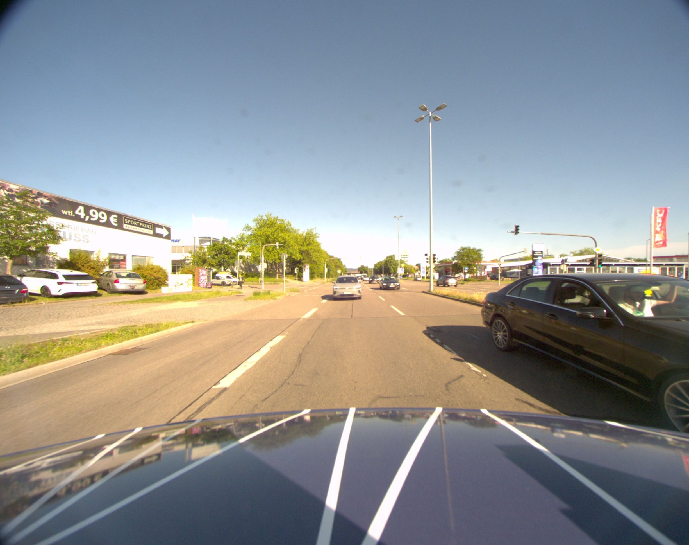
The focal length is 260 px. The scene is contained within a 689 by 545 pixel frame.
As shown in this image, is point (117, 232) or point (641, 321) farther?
point (117, 232)

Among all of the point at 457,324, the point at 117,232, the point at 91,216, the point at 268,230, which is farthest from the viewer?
the point at 268,230

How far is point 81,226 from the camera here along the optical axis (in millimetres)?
18873

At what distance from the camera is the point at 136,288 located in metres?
16.7

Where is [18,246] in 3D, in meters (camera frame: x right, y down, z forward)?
(-15.13, -1.17, 12.48)

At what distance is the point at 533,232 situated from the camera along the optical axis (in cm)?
2233

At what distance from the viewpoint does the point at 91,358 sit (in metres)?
5.42

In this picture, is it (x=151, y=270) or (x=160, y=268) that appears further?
(x=160, y=268)

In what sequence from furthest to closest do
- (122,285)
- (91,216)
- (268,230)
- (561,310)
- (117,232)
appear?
1. (268,230)
2. (117,232)
3. (91,216)
4. (122,285)
5. (561,310)

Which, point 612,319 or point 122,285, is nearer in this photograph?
point 612,319

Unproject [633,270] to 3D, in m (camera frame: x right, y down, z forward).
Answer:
(60.46, -0.42, 51.47)

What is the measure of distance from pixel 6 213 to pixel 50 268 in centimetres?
536

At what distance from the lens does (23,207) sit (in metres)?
13.3

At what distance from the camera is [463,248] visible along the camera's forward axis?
195 ft

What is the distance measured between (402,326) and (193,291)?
2065cm

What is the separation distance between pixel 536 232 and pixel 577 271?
49.9 metres

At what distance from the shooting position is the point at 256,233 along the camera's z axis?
224ft

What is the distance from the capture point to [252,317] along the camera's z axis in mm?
11270

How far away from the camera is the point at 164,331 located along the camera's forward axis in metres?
7.94

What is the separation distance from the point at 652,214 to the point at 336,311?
3818 centimetres

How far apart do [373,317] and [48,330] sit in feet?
33.5

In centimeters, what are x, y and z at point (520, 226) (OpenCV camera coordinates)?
(1552, -402, 2217)

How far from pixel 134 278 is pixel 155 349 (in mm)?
14129
